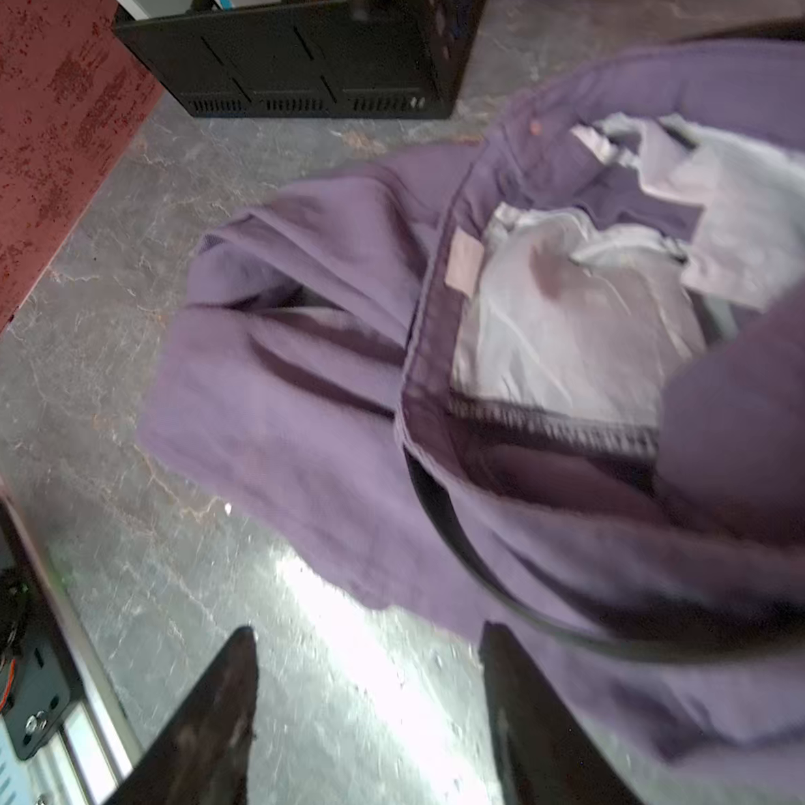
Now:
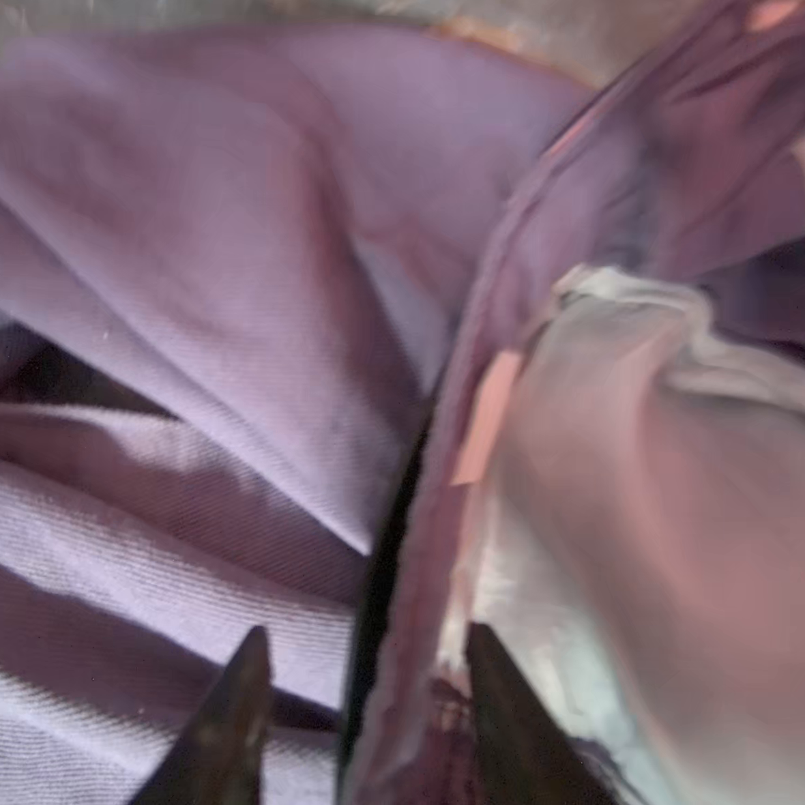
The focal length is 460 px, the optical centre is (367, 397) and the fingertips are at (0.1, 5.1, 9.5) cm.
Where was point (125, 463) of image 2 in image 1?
[318, 325]
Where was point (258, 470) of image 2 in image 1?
[371, 325]
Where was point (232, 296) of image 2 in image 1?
[360, 245]
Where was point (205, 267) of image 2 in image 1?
[349, 238]
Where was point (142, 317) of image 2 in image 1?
[326, 258]
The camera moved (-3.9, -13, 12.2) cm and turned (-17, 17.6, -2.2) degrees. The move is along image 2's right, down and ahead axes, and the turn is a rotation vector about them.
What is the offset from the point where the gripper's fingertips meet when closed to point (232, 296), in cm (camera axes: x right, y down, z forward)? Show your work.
In image 1: (360, 245)
Lens distortion: small, but non-square pixels can throw off triangulation
Depth by eye ~ 12.3 cm
Right of the camera ~ -3.6 cm
Down from the camera ~ -2.5 cm
Offset = (right, down, depth) - fingertips = (-3.6, -2.5, 12.3) - (0.1, 5.1, 9.5) = (-3.7, -7.6, 2.8) cm
Would the fingertips close on that exact spot? no
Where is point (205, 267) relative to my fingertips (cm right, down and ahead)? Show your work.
In image 1: (349, 238)
Lens distortion: small, but non-square pixels can throw off triangulation
Depth by eye ~ 12.4 cm
Right of the camera ~ -4.4 cm
Down from the camera ~ -3.3 cm
Offset = (right, down, depth) - fingertips = (-4.4, -3.3, 12.4) - (0.1, 5.1, 9.5) = (-4.5, -8.4, 2.9) cm
Would the fingertips close on that exact spot? no
